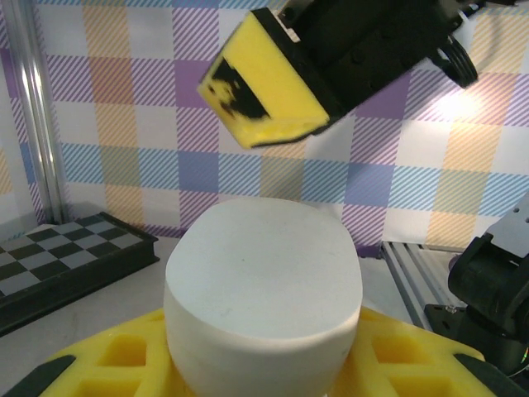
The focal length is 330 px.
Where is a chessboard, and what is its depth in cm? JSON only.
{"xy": [55, 265], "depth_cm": 46.7}
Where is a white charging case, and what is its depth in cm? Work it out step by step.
Pixel: (263, 297)
Edge pixels: (164, 297), (361, 297)
Span in pixels = 361 − 164 = 197 px
Real span ≈ 3.6 cm
Depth = focal length × real span ÷ span in pixels = 330 × 3.6 ÷ 197 = 6.0 cm
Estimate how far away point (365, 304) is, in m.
0.482
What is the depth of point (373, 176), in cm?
64.4
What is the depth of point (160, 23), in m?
0.600
